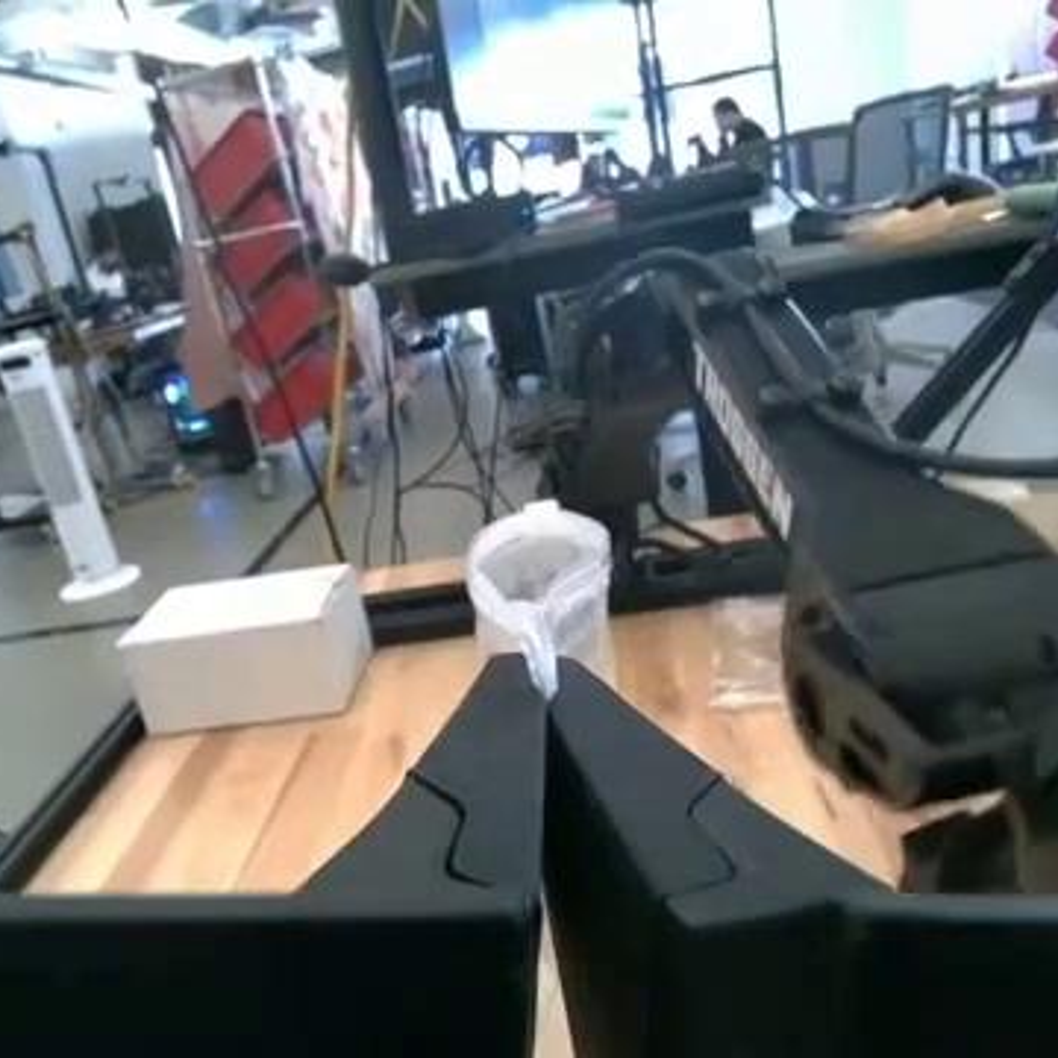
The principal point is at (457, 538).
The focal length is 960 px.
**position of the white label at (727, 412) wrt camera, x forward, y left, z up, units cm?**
32.9, -9.3, 4.3

